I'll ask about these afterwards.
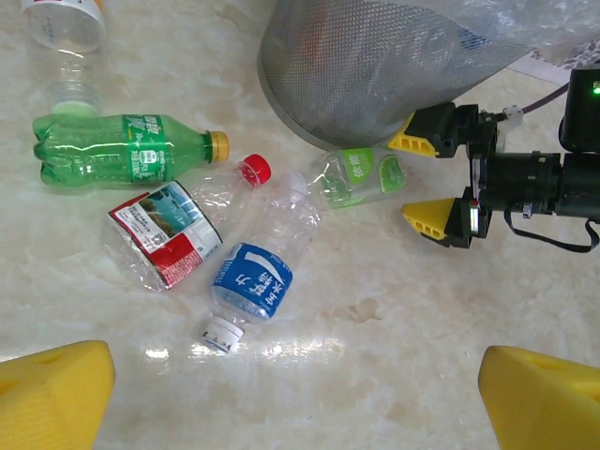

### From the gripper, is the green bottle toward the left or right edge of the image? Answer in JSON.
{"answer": "left"}

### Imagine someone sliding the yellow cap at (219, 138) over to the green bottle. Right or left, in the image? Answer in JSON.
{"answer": "left"}

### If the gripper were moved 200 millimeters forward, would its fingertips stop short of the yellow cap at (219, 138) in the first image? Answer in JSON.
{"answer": true}

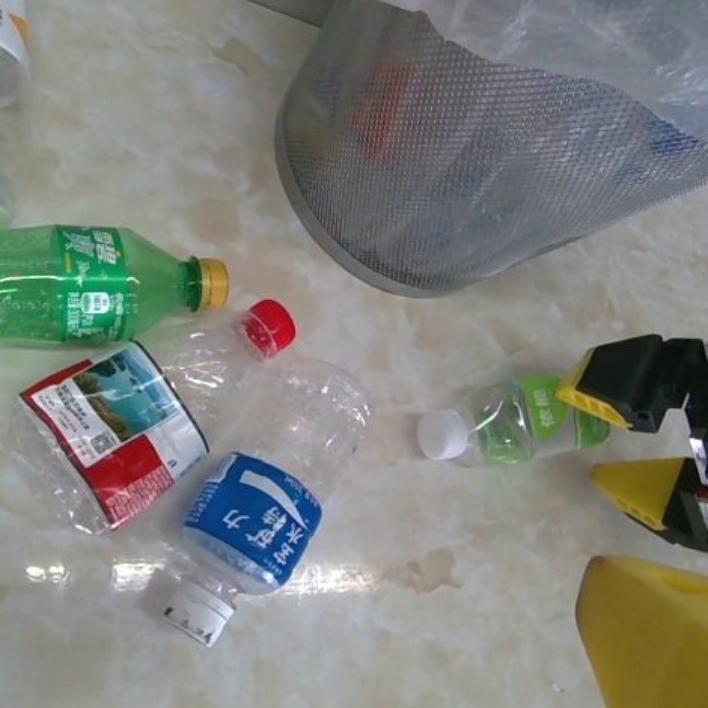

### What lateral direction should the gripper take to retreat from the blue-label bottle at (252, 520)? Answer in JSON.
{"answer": "right"}

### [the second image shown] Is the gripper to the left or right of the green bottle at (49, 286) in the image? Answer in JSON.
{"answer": "right"}

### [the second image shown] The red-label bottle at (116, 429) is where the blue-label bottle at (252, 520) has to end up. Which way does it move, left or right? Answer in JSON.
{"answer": "left"}

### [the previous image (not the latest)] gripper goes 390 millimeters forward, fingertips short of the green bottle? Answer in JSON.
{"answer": false}

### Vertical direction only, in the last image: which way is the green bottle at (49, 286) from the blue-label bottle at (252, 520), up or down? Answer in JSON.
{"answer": "up"}

